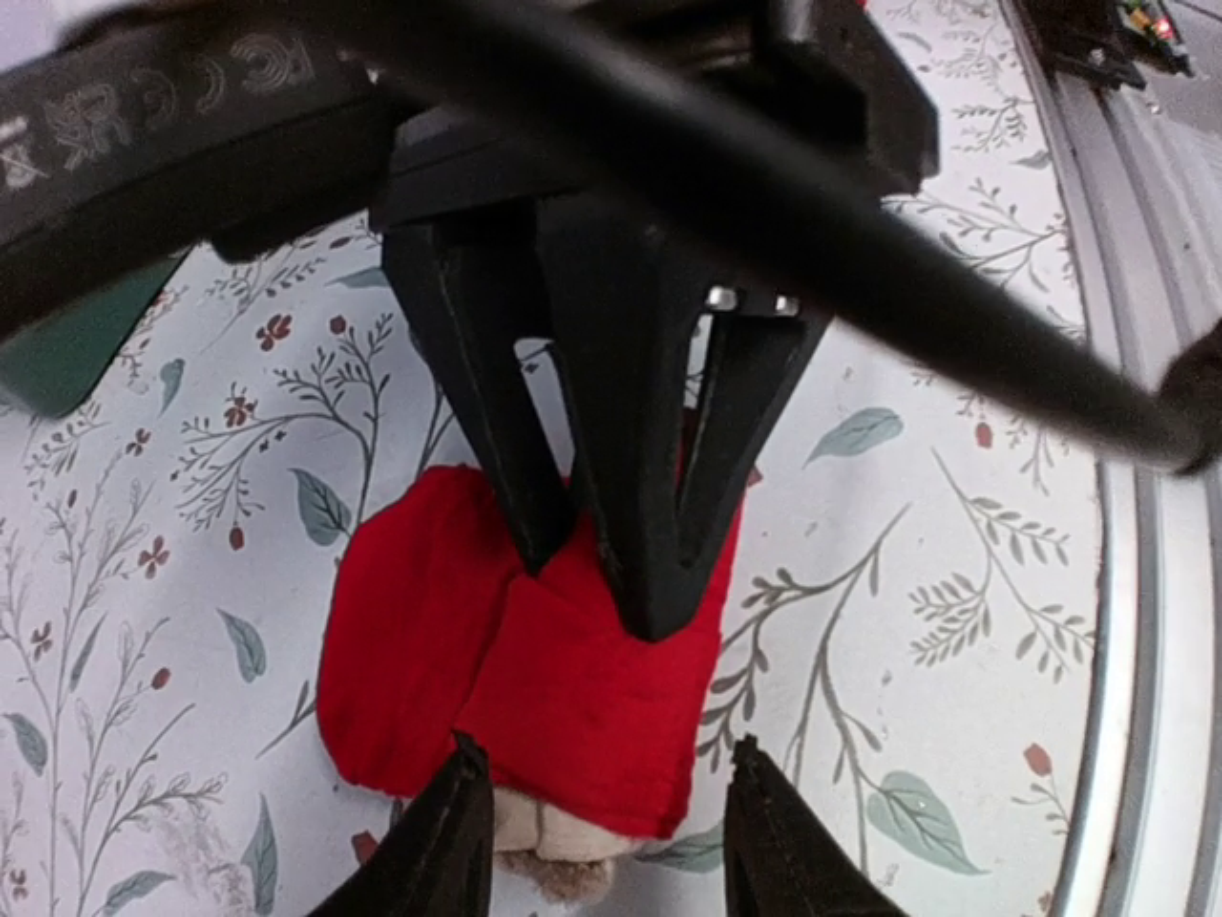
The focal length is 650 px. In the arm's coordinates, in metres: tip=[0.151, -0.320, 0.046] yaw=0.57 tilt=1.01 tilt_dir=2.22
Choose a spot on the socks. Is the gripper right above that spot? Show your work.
Socks: pixel (571, 717)
Going straight down, the gripper lands at: (612, 781)
Error right in the image ≈ -0.007 m
Error up in the image ≈ 0.012 m
Image right, in the arm's axes = (cos(yaw), sin(yaw)) = (cos(0.57), sin(0.57)) = (0.842, 0.540)
Image up, in the arm's axes = (-sin(yaw), cos(yaw)) = (-0.540, 0.842)
Move = error right × image right + error up × image up = -0.007 × (0.842, 0.540) + 0.012 × (-0.540, 0.842) = (-0.012, 0.006) m
New position = tip + move = (0.151, -0.320) + (-0.012, 0.006) = (0.139, -0.314) m
Distance to move = √((-0.012)² + 0.006²) = 0.013 m
Lined up (within 0.02 m)? 0.013 < 0.02, so yes
